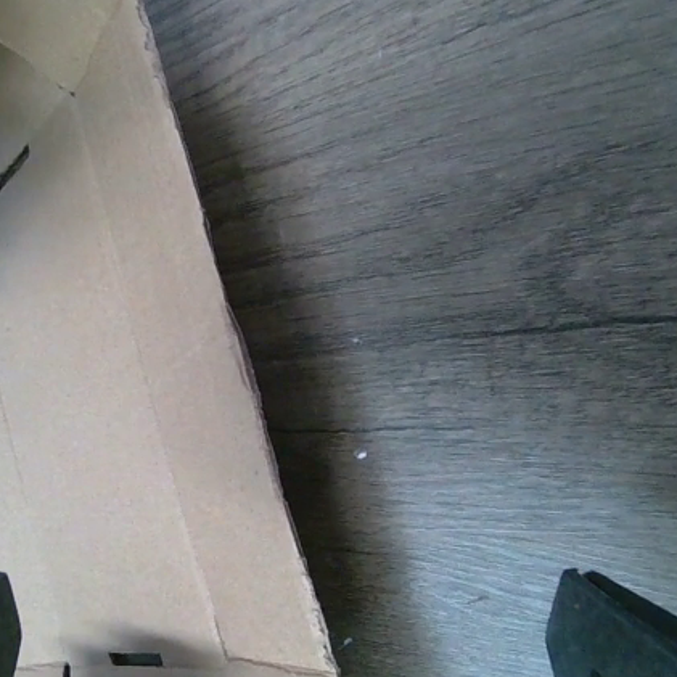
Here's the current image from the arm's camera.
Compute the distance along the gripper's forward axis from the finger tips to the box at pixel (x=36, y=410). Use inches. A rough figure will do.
approximately 5 in

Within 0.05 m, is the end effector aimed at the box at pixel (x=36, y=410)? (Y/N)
N

